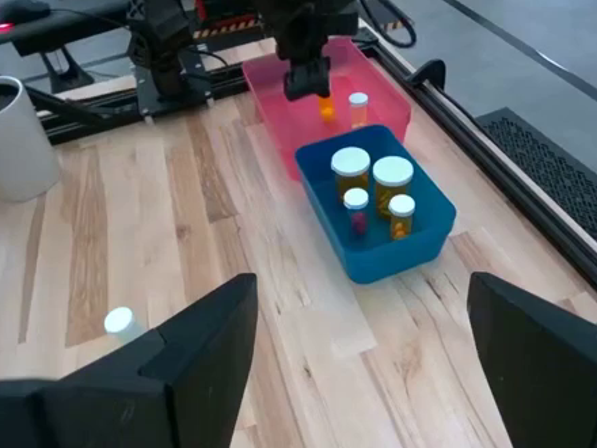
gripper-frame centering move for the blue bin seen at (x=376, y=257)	5.4 centimeters to the right, 15.0 centimeters down
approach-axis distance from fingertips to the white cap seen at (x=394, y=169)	39.6 centimeters
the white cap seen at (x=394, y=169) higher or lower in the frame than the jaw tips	higher
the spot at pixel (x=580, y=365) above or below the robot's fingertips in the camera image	below
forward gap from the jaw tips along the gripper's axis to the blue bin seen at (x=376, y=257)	31.2 centimeters
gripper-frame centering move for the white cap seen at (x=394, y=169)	8.2 centimeters to the right, 7.9 centimeters down
